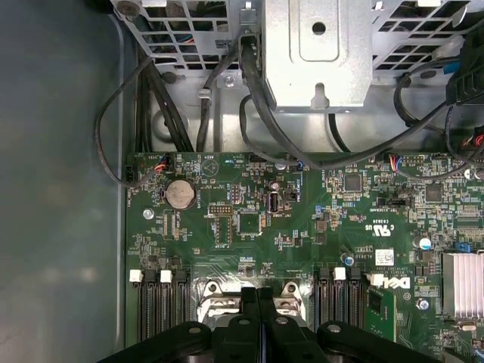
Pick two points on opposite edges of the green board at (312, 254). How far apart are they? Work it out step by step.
Real size ≈ 22.5 cm
Endpoints: (126, 250), (441, 257)
Apparent size = √((441 − 126)² + (257 − 250)²) = 315 px
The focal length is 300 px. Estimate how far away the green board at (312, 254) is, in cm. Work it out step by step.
Depth = focal length × real size / apparent size = 300 × 22.5 / 315 = 21.4 cm
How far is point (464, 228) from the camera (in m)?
0.21
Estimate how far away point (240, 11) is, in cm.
14.9
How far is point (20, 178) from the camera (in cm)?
11.6
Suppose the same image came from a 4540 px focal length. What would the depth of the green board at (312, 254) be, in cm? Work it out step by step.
Depth = focal length × real size / apparent size = 4540 × 22.5 / 315 = 324.3 cm
